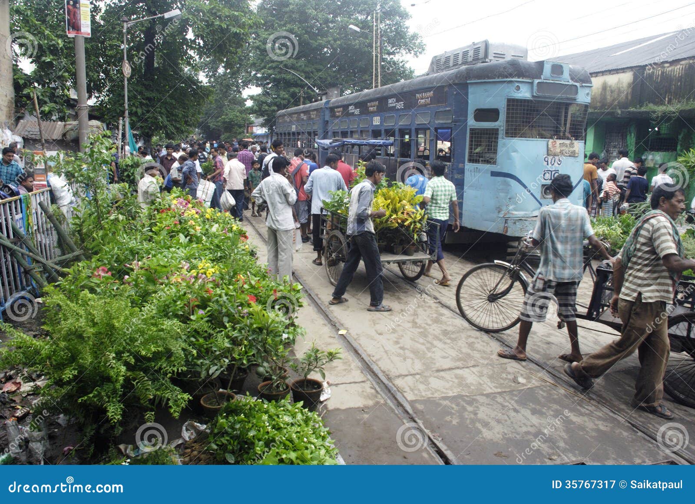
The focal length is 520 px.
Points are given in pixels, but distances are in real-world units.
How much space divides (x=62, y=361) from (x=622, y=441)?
3.70 meters

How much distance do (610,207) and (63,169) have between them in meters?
11.7

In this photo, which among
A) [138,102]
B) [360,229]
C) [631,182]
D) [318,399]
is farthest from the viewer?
[138,102]

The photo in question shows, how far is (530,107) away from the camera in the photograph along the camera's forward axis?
866cm

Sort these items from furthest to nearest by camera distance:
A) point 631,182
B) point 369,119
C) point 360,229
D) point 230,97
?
point 230,97, point 369,119, point 631,182, point 360,229

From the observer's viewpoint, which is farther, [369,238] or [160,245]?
[369,238]

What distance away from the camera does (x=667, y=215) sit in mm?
3967

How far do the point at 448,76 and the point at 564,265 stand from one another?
5891 mm

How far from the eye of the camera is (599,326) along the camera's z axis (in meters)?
6.05

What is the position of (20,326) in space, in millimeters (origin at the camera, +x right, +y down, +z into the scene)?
(-3556, 808, 5605)

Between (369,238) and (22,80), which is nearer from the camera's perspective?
(369,238)

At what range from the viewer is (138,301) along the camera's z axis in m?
3.68

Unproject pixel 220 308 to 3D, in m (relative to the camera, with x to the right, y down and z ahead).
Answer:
(-0.90, 0.40, 3.66)

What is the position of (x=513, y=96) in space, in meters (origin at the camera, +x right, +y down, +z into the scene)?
(2.76, -2.58, 8.55)

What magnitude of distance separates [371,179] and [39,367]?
438cm

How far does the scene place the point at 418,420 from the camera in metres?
3.95

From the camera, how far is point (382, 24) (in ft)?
124

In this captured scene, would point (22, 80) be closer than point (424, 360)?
No

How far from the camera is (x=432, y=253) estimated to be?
7566 millimetres

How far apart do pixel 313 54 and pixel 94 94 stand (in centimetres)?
1826

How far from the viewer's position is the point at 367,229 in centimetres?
626

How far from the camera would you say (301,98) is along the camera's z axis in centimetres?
3167

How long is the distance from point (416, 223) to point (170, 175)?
22.2 ft
